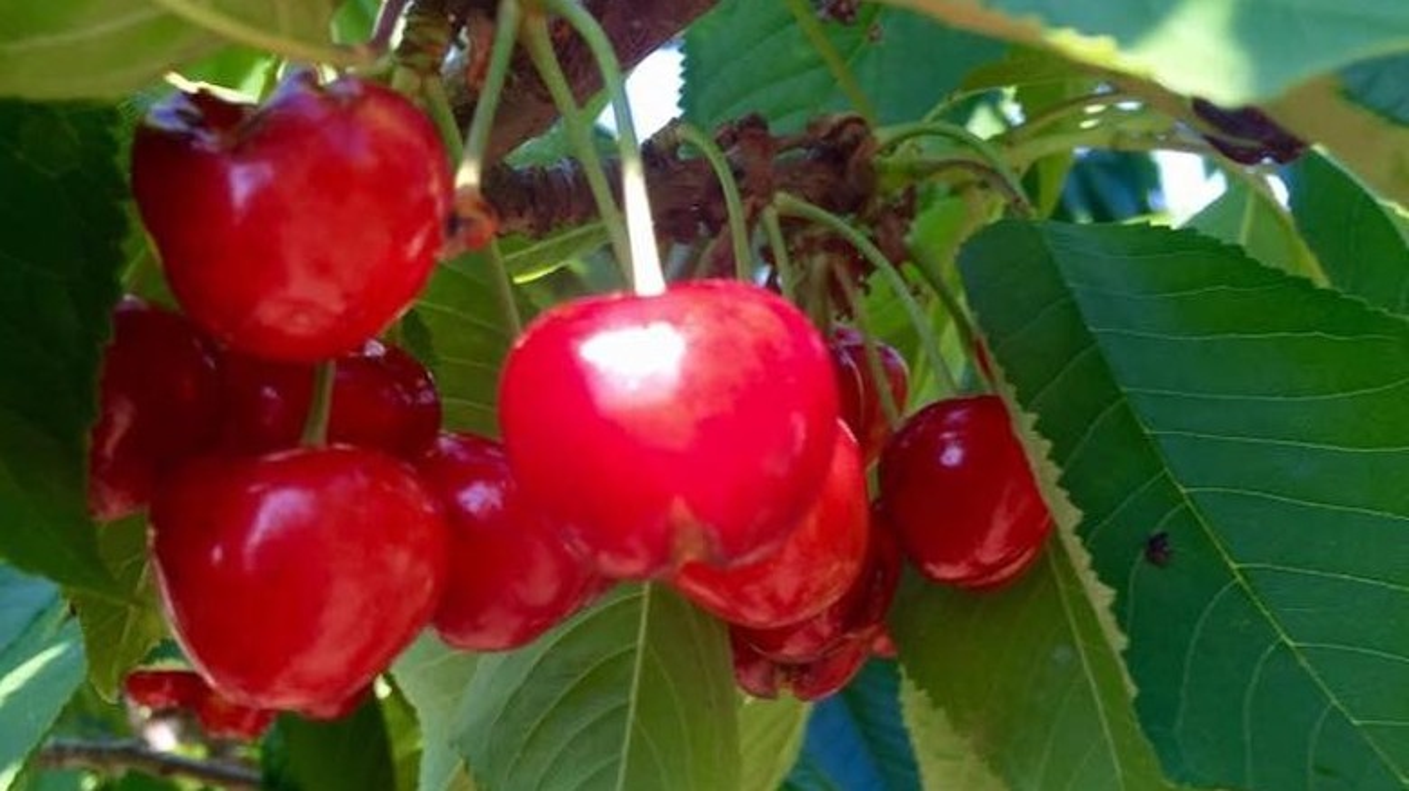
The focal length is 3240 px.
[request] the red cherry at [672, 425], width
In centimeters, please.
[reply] 2.4 cm
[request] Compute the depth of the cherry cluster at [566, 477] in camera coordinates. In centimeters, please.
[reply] 23.6 cm
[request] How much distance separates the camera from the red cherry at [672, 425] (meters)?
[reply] 0.233 m
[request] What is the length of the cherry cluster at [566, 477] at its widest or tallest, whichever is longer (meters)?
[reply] 0.073 m
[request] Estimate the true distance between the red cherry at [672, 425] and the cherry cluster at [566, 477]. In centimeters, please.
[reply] 0.9 cm
